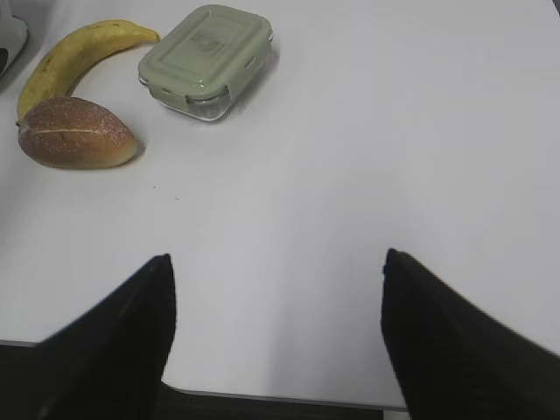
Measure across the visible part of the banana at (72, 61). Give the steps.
Real size ≈ 15.7 cm
Endpoints: (20, 94), (136, 23)
Apparent size = sqrt((136 - 20)^2 + (94 - 23)^2) = 136 px
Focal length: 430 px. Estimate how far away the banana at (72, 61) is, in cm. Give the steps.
Distance = focal length * real size / apparent size = 430 * 15.7 / 136 = 49.6 cm
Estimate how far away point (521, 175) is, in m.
0.407
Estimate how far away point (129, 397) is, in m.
0.087
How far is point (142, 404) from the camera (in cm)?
9.5
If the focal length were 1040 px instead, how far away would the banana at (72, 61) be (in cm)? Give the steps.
Distance = focal length * real size / apparent size = 1040 * 15.7 / 136 = 120.1 cm
